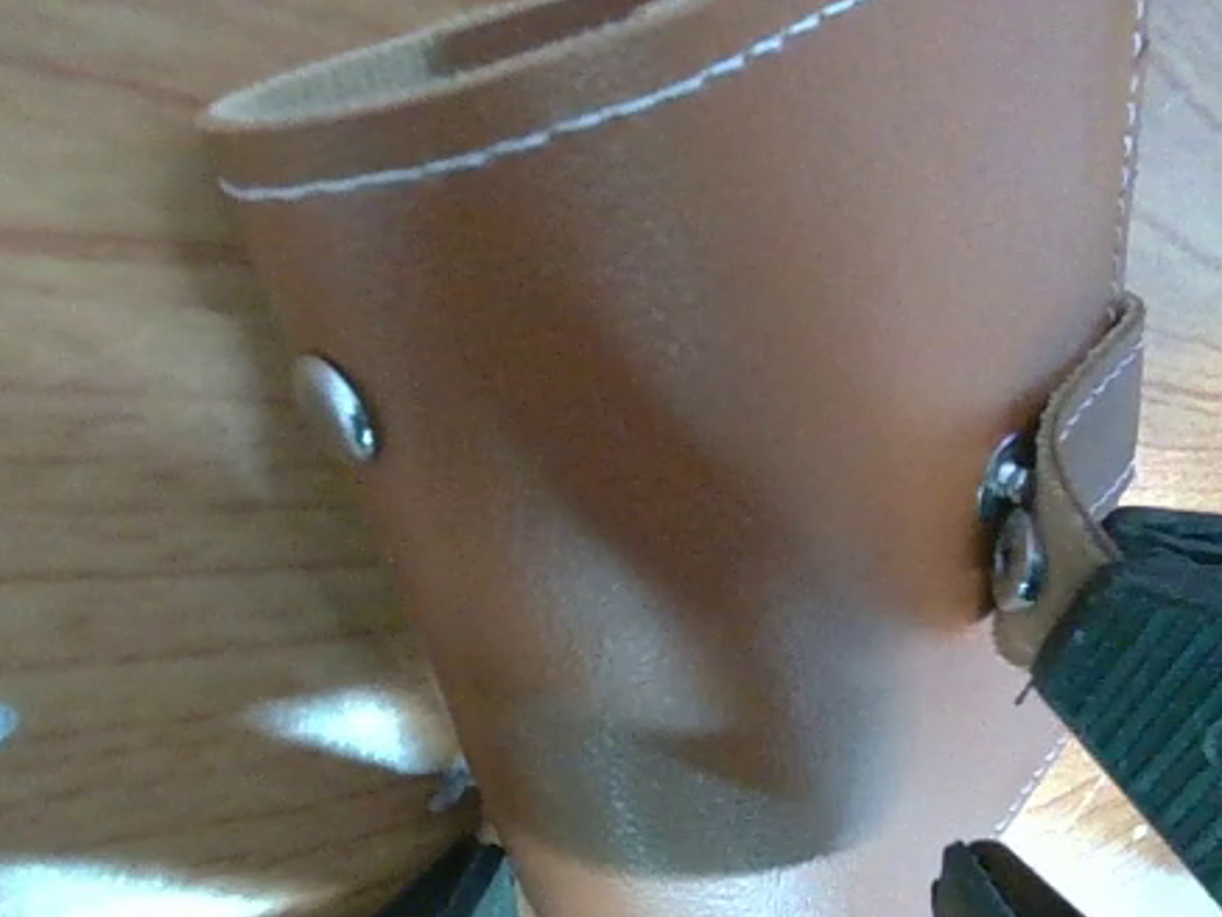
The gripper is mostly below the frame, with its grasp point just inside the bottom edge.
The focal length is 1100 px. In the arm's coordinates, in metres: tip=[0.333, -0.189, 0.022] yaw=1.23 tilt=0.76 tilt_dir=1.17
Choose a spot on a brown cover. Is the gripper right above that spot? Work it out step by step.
Brown cover: at (692, 255)
Spot straight below the gripper: (719, 909)
Gap right in the image ≈ -0.007 m
Gap up in the image ≈ 0.059 m
Image right, in the arm's axes = (cos(yaw), sin(yaw)) = (cos(1.23), sin(1.23)) = (0.334, 0.942)
Image up, in the arm's axes = (-sin(yaw), cos(yaw)) = (-0.942, 0.334)
Move = gap right × image right + gap up × image up = -0.007 × (0.334, 0.942) + 0.059 × (-0.942, 0.334) = (-0.058, 0.013) m
Goal = tip + move = (0.333, -0.189) + (-0.058, 0.013) = (0.275, -0.176) m
Length of the move = √((-0.058)² + 0.013²) = 0.059 m
Lined up (within 0.02 m)? 0.059 ≥ 0.02, so no
